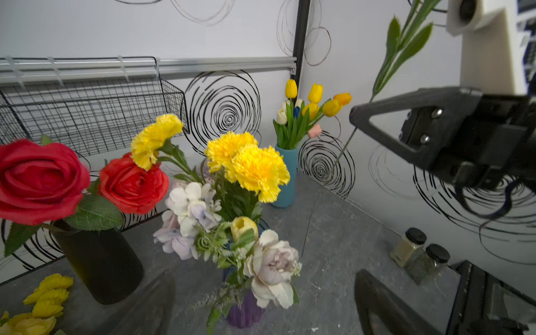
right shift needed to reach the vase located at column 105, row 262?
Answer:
no
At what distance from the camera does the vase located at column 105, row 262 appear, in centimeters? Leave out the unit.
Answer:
36.7
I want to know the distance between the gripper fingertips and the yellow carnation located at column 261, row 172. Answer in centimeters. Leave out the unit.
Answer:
11.7
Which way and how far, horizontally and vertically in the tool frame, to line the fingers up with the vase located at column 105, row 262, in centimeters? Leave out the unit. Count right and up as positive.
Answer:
(-31.6, -23.0)
